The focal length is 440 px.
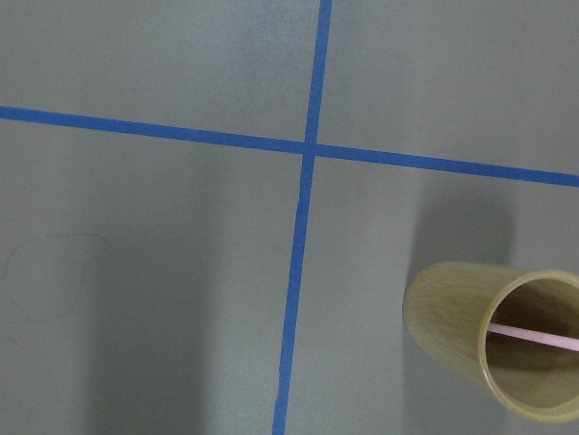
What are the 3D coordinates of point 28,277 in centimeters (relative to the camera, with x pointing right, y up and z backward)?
(-20.7, -4.8, -35.1)

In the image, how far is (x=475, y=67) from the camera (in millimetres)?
380

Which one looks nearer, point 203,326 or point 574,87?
point 203,326

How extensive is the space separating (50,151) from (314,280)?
23.7cm

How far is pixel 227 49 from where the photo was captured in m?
0.368

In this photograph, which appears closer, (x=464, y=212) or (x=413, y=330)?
(x=413, y=330)

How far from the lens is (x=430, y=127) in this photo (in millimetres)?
375

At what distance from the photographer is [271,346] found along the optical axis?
360 millimetres

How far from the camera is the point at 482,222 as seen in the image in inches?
14.73

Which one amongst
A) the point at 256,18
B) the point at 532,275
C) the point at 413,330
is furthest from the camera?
the point at 256,18

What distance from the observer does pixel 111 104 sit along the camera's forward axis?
14.20 inches

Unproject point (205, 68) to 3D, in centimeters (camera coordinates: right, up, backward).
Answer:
(-7.0, 12.3, -36.6)

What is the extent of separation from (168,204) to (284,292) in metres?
0.118

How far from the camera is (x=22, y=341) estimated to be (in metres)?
0.349

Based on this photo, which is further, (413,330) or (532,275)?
(413,330)

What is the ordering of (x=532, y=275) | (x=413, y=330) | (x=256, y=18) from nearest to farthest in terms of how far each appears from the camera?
(x=532, y=275), (x=413, y=330), (x=256, y=18)

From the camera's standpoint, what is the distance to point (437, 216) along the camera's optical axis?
37.2 cm

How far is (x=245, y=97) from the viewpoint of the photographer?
1.206 feet

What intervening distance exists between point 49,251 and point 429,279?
11.72 inches

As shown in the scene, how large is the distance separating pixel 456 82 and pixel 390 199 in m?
0.116

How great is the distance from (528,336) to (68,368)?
0.333 metres

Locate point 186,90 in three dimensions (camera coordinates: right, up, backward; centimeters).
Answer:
(-8.5, 10.4, -36.5)

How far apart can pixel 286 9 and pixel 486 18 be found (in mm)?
172
